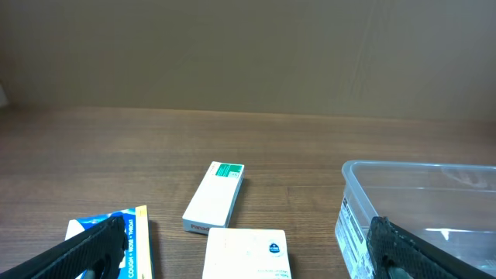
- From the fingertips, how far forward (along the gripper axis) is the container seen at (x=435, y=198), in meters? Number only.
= 0.166
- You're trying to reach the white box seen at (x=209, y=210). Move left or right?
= left
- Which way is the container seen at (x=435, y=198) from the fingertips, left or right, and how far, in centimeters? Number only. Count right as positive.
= +22.3
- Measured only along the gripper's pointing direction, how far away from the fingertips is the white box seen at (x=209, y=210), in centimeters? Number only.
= 16.2
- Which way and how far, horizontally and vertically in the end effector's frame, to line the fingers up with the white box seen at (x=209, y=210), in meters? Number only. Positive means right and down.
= (-0.046, +0.135)
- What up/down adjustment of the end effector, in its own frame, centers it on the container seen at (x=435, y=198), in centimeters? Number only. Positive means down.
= +12.0
